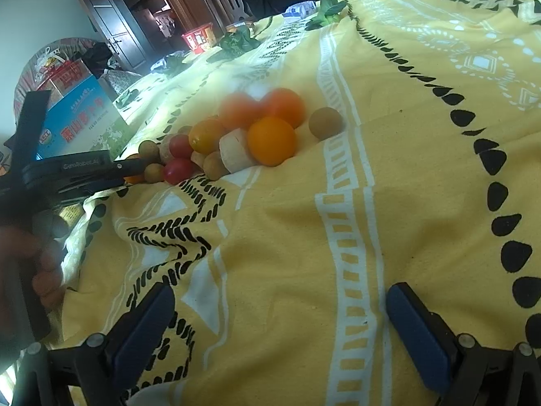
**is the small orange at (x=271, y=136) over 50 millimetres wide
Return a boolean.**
False

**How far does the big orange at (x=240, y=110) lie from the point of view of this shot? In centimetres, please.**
It's roughly 18.6 centimetres from the lens.

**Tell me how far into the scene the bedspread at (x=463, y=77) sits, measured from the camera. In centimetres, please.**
Approximately 15.0 centimetres.

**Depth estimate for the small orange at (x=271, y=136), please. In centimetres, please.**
Close to 17.1 centimetres.

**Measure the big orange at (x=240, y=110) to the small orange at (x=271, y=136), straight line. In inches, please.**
Roughly 1.6 inches in a straight line.

